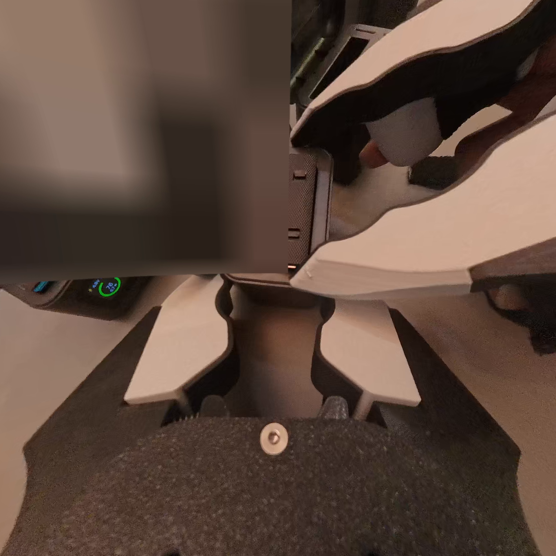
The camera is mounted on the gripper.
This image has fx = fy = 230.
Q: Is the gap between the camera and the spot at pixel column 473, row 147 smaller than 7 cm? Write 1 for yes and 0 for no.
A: 0
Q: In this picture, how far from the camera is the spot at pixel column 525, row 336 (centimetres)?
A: About 12.5 cm
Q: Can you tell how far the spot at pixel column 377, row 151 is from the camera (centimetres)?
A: About 12.6 cm
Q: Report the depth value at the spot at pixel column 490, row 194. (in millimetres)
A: About 54 mm
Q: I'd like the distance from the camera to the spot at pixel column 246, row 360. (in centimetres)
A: About 13.9 cm
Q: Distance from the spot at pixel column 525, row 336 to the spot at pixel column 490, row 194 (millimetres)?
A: About 120 mm
